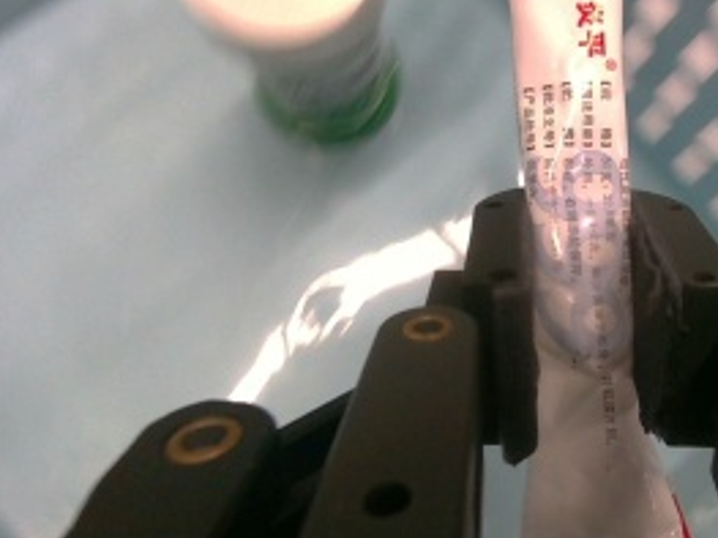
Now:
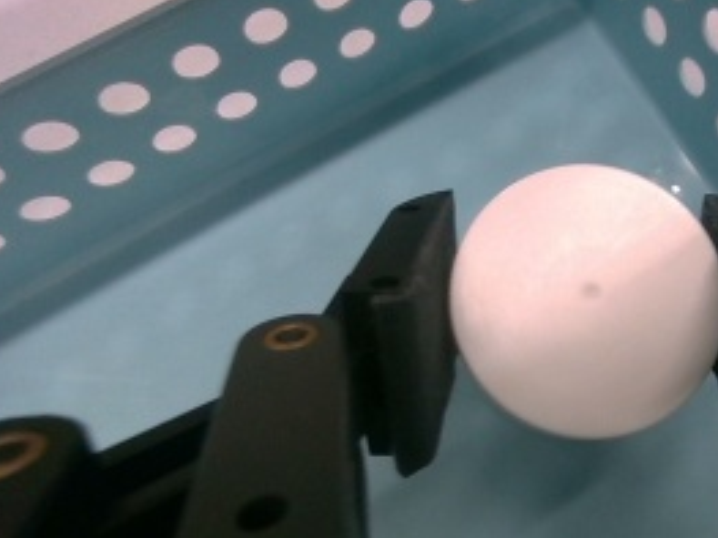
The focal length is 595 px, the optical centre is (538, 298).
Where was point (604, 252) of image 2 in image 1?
out of view
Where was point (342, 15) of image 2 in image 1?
out of view
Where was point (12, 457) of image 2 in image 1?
on the gripper
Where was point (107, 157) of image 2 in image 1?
out of view
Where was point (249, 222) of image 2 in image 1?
[50, 21]
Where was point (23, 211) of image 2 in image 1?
out of view
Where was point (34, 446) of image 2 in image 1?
on the gripper
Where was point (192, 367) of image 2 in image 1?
[20, 143]
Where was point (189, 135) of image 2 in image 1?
out of view
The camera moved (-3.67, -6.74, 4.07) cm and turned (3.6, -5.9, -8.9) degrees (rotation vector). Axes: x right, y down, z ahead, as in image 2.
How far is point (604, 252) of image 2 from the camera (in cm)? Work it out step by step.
In image 1: out of view, so can't triangulate
Depth ≈ 8.7 cm
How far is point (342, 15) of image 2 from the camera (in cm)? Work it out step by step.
In image 1: out of view, so can't triangulate
Depth ≈ 12.2 cm
